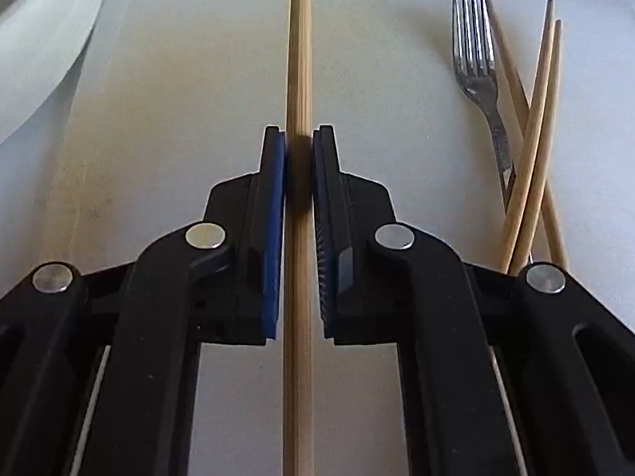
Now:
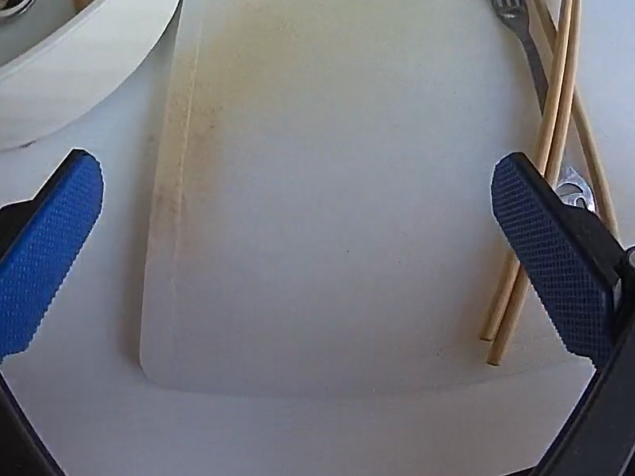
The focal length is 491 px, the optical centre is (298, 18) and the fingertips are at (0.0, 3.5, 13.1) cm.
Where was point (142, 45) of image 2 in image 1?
[37, 90]
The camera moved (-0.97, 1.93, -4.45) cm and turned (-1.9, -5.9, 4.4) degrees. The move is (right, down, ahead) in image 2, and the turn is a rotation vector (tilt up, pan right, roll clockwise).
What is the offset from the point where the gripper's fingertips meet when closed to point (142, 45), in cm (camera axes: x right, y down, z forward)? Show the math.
Match in image 1: (37, 90)
Lens distortion: too large to triangulate
Depth by eye ≈ 24.1 cm
Right of the camera ≈ -8.0 cm
Down from the camera ≈ 1.4 cm
From the fingertips = (right, down, depth) - fingertips = (-8.0, 1.4, 24.1) - (0.0, 3.5, 13.1) = (-8.0, -2.1, 11.0) cm
Between the fingers? no
